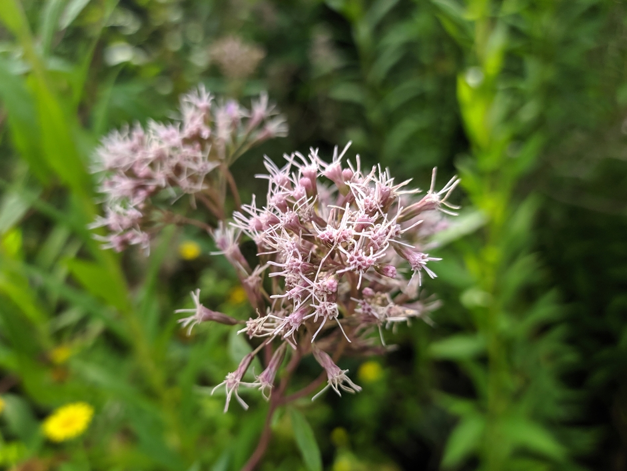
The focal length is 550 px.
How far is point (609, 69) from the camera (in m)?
0.267
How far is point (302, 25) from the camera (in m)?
0.306
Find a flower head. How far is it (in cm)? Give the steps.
Pixel: (174, 163)
Edges: (90, 225), (267, 98)
Apparent span = sqrt((267 - 90)**2 + (225 - 98)**2) = 218 px
Real span ~ 5.9 cm
Distance from the camera = focal length * real span / apparent span = 550 * 5.9 / 218 = 14.9 cm
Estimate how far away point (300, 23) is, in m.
0.307
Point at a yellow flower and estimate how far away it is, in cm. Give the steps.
Pixel: (68, 421)
Edges: (44, 434), (92, 408)
Apparent span = sqrt((92 - 44)**2 + (434 - 408)**2) = 55 px
Real span ~ 2.4 cm
Distance from the camera = focal length * real span / apparent span = 550 * 2.4 / 55 = 24.0 cm
